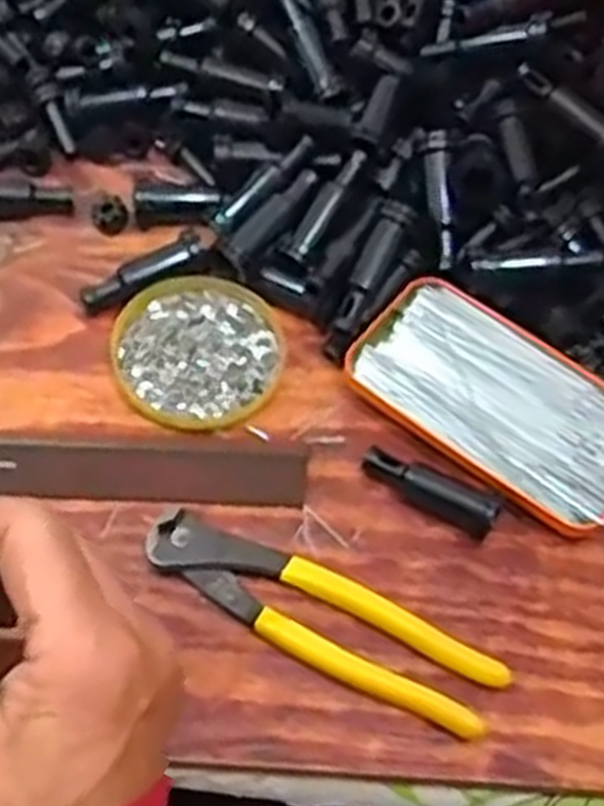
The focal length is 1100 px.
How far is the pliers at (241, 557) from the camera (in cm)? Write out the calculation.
Edges: (161, 517), (503, 688)
Physical size across the line of sight ~ 16.9 cm
Size in the image = sqrt((503 - 161)**2 + (688 - 517)**2) = 382 px
Depth = focal length * physical size / size in the image = 1100 * 16.9 / 382 = 48.7 cm
